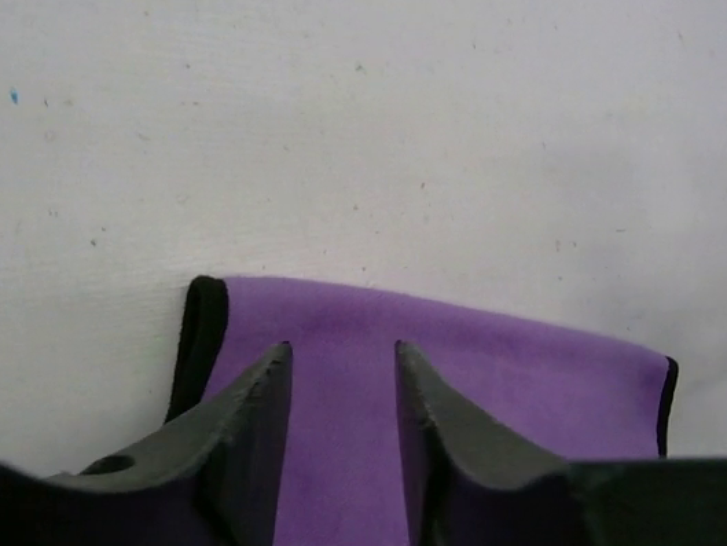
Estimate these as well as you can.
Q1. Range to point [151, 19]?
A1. 0.235m

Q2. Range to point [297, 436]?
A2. 0.232m

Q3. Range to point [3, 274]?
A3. 0.196m

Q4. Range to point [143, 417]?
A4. 0.210m

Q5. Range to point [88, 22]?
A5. 0.223m

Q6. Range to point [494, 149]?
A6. 0.316m

